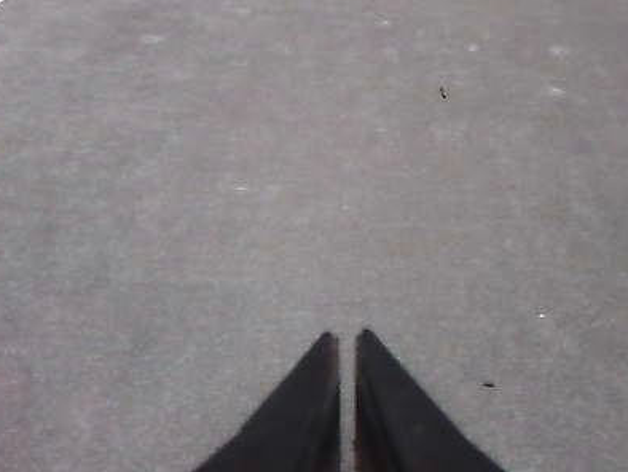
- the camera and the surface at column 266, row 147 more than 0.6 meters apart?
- no
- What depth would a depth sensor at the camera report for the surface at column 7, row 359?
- 0.279 meters
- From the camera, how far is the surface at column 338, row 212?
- 0.355 meters
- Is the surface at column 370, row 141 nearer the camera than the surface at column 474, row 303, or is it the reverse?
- the surface at column 474, row 303
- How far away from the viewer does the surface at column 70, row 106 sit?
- 0.439 meters
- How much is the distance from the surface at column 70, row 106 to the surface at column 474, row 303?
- 0.274 meters
